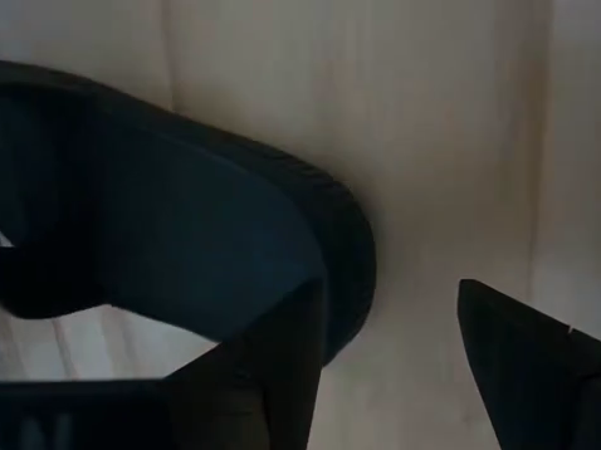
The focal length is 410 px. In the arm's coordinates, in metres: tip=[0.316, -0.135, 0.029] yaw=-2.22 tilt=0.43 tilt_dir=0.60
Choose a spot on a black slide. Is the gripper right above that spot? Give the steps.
Black slide: pixel (165, 219)
Going straight down, the gripper lands at: (430, 260)
Offset right in the picture ≈ -0.096 m
Offset up in the picture ≈ 0.014 m
Picture right, in the arm's axes = (cos(yaw), sin(yaw)) = (cos(-2.22), sin(-2.22)) = (-0.605, -0.797)
Picture up, in the arm's axes = (-sin(yaw), cos(yaw)) = (0.797, -0.605)
Move = offset right × picture right + offset up × picture up = -0.096 × (-0.605, -0.797) + 0.014 × (0.797, -0.605) = (0.069, 0.068) m
Target = tip + move = (0.316, -0.135) + (0.069, 0.068) = (0.385, -0.067) m
Distance to move = √(0.069² + 0.068²) = 0.097 m
Lined up (within 0.02 m)? 0.097 ≥ 0.02, so no
